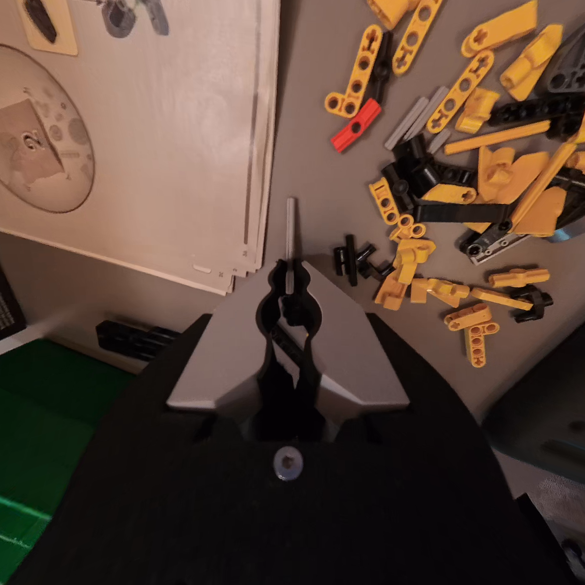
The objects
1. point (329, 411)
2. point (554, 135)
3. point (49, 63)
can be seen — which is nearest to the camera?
point (329, 411)

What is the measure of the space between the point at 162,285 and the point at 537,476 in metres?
0.32

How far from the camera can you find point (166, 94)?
12.4 centimetres

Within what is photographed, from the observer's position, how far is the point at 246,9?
101 millimetres

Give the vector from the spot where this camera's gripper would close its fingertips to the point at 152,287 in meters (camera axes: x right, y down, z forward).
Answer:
(-0.104, 0.011, 0.029)

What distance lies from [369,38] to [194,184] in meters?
0.11

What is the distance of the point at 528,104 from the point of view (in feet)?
0.33

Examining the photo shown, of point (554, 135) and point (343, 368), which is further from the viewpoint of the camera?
point (554, 135)

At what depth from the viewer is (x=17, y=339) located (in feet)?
0.76

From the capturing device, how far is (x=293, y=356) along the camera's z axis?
7.05 inches

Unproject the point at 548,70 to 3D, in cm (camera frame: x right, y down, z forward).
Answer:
(10.1, -8.8, 9.7)

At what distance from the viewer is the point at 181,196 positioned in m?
0.15

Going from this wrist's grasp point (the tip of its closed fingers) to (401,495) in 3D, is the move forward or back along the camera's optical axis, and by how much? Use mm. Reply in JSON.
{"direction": "back", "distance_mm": 107}

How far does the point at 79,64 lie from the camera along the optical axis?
0.12 meters

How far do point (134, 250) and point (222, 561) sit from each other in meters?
0.18

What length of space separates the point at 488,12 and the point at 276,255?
13.6 cm

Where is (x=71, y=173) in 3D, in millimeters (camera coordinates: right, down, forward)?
(-137, -73, 152)

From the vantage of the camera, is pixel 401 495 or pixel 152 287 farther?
pixel 152 287

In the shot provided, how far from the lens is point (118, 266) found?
7.01 inches

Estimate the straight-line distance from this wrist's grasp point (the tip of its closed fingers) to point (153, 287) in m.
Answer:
0.11

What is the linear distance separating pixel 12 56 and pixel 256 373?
0.21 meters

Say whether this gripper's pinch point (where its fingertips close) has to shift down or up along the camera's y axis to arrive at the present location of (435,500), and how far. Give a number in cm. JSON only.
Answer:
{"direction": "down", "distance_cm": 5.2}

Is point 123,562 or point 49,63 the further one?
point 49,63

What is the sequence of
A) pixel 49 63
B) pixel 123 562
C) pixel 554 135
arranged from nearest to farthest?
pixel 123 562 < pixel 554 135 < pixel 49 63

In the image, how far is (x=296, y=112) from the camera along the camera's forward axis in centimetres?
12.2

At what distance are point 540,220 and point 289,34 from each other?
0.469ft

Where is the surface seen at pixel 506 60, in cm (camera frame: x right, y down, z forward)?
(8.8, -9.6, 10.2)
